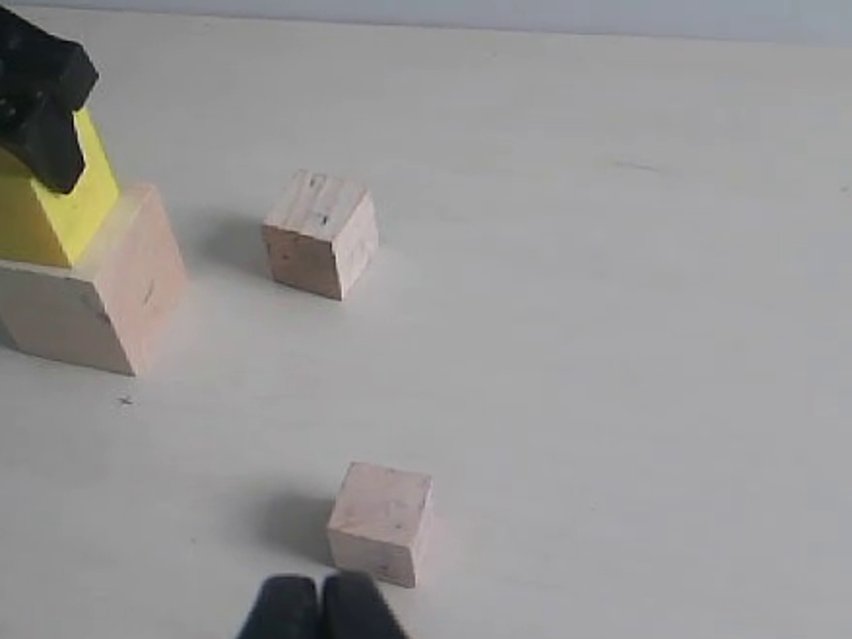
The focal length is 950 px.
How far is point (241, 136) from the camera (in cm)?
68.4
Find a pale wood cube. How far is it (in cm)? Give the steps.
Location: (321, 234)
Edges: (305, 288), (337, 180)
Size in the image = √((337 − 305)² + (288 − 180)²) = 113 px
Actual size ≈ 6.6 cm
Distance from the camera = focal length × actual size / size in the image = 950 × 6.6 / 113 = 55.5 cm
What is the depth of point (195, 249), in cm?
61.8
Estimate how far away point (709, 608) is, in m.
0.423
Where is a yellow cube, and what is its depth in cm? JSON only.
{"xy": [20, 222], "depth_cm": 48.8}
